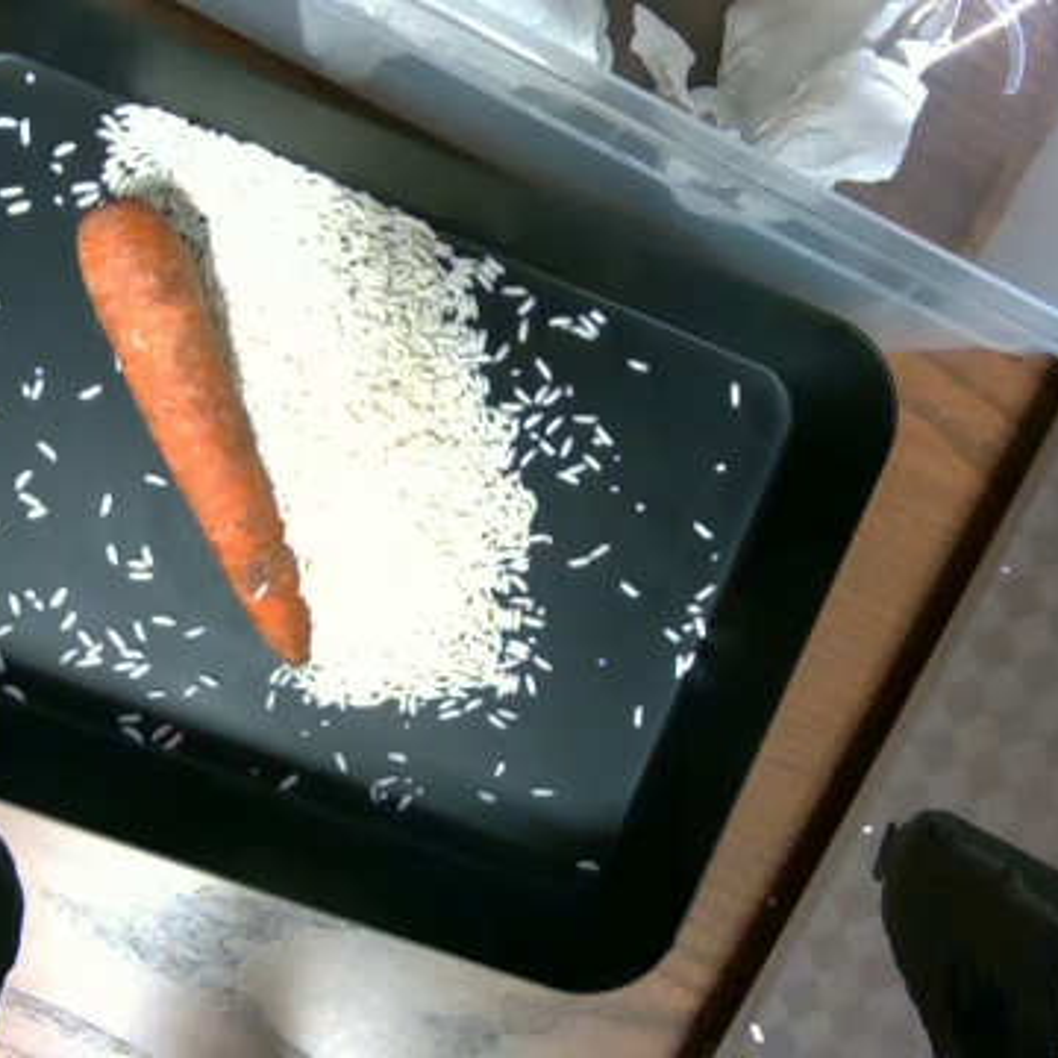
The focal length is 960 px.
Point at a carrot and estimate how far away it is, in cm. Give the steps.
Location: (136, 263)
Endpoints: (113, 206), (295, 662)
Size in pixels = sqrt((295 - 113)^2 + (662 - 206)^2) = 491 px
Actual size: about 12.8 cm
Depth = focal length * actual size / size in pixels = 960 * 12.8 / 491 = 25.0 cm
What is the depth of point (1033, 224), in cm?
25.4
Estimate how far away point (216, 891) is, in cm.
28.6
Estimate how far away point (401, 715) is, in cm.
28.0
